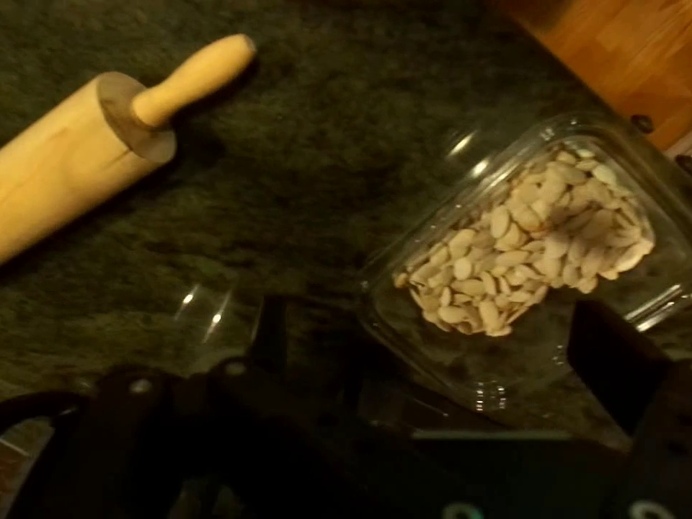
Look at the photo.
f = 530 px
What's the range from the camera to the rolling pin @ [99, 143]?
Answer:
30.6cm.
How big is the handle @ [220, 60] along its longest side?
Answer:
8.3cm.
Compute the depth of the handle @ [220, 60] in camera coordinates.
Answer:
29.2cm.
